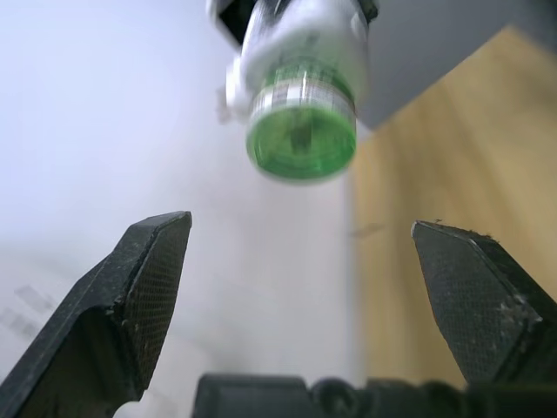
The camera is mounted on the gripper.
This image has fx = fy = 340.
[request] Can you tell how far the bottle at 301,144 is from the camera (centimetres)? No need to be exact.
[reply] 13cm.
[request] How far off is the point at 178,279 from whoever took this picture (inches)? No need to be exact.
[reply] 4in.
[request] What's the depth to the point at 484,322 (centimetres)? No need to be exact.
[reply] 7cm.
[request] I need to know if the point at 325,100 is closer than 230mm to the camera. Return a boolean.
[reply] True
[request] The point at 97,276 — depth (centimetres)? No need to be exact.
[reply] 6cm.
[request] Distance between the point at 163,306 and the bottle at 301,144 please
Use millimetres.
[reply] 79mm.
